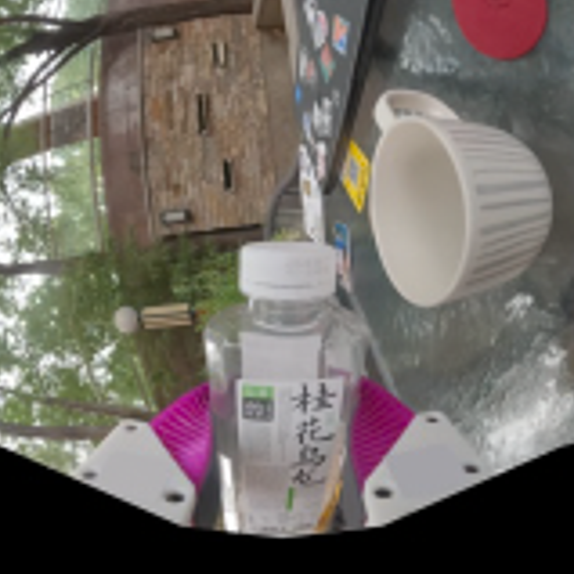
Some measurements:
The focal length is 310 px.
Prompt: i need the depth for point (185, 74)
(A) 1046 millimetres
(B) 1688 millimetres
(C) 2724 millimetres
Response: (C) 2724 millimetres

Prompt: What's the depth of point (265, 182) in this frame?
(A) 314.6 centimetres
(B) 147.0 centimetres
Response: (A) 314.6 centimetres

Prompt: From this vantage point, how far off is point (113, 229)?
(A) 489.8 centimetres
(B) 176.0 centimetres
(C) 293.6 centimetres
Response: (C) 293.6 centimetres

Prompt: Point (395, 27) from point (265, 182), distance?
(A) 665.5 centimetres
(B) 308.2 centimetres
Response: (B) 308.2 centimetres

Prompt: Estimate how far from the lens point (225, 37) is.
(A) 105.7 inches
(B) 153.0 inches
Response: (A) 105.7 inches

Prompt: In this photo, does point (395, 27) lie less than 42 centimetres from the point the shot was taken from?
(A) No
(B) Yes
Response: (B) Yes

